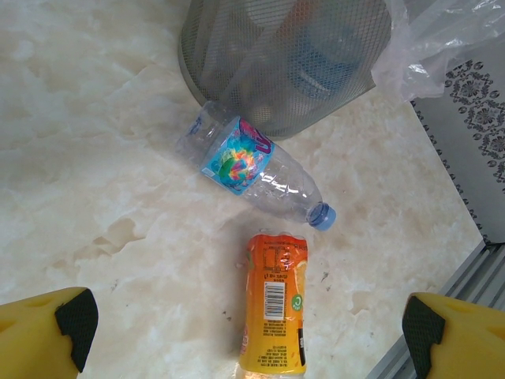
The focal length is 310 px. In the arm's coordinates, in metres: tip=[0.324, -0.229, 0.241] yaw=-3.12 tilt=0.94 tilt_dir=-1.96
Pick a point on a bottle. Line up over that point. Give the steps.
Bottle: at (229, 150)
Going straight down, the gripper lands at: (129, 311)
Error right in the image ≈ 0.061 m
Error up in the image ≈ 0.145 m
Image right, in the arm's axes = (cos(yaw), sin(yaw)) = (cos(-3.12), sin(-3.12)) = (-1.000, -0.022)
Image up, in the arm's axes = (-sin(yaw), cos(yaw)) = (0.022, -1.000)
Move = error right × image right + error up × image up = 0.061 × (-1.000, -0.022) + 0.145 × (0.022, -1.000) = (-0.058, -0.146) m
Target = tip + move = (0.324, -0.229) + (-0.058, -0.146) = (0.266, -0.375) m
Distance to move = √((-0.058)² + (-0.146)²) = 0.157 m
Lined up before the move (within 0.02 m)? 0.157 ≥ 0.02, so no
